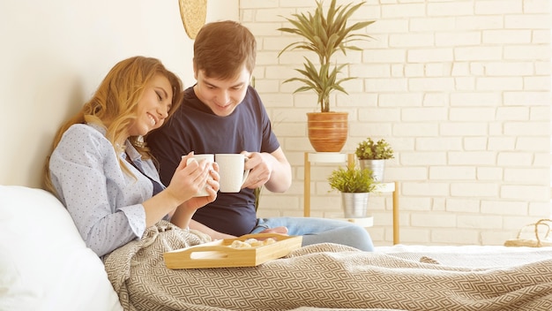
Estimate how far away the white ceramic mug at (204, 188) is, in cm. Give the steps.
Edges: (203, 153), (203, 196)
True size: about 10.0 cm
Apparent size = 196 - 153 = 43 px
Focal length: about 690 px
Distance from the camera = focal length * true size / apparent size = 690 * 10.0 / 43 = 160.5 cm
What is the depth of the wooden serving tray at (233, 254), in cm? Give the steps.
Edges: (165, 265), (302, 242)
True size: about 27.9 cm
Apparent size = sqrt((302 - 165)^2 + (265 - 242)^2) = 139 px
Distance from the camera = focal length * true size / apparent size = 690 * 27.9 / 139 = 138.5 cm
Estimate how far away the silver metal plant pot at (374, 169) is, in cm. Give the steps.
Edges: (358, 160), (385, 160)
True size: about 14.9 cm
Apparent size = 385 - 358 = 27 px
Distance from the camera = focal length * true size / apparent size = 690 * 14.9 / 27 = 380.8 cm
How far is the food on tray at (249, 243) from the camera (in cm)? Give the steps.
Edges: (228, 245), (275, 241)
True size: about 10.3 cm
Apparent size = sqrt((275 - 228)^2 + (245 - 241)^2) = 47 px
Distance from the camera = focal length * true size / apparent size = 690 * 10.3 / 47 = 151.2 cm
